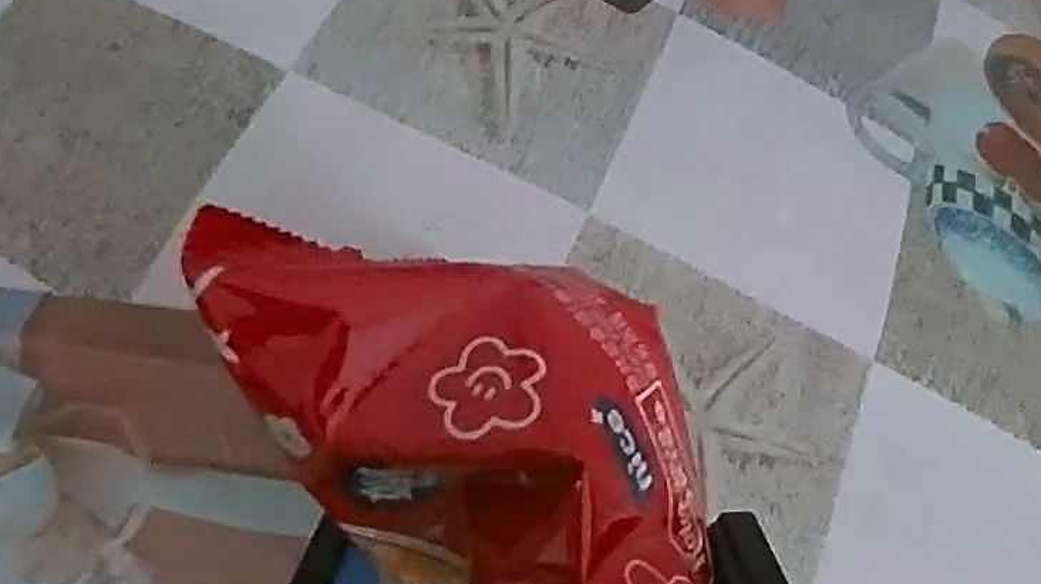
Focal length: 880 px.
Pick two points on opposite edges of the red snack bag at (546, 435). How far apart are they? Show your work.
Physical size ≈ 4.4 cm
Edges: (391, 573), (661, 335)
Apparent size = √((661 − 391)² + (573 − 335)²) = 360 px
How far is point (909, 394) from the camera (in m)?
0.169
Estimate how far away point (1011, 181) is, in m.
0.201
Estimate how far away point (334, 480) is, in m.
0.095
